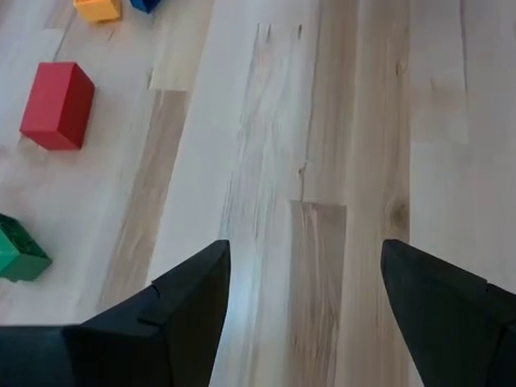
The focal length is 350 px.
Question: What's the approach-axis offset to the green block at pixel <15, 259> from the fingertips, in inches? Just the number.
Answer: 3.6

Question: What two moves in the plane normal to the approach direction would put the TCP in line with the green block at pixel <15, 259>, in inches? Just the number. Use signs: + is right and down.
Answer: -6.7, +2.2

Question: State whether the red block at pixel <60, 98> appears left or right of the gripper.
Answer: left

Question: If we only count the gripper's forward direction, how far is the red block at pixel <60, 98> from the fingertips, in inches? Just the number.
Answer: 6.5

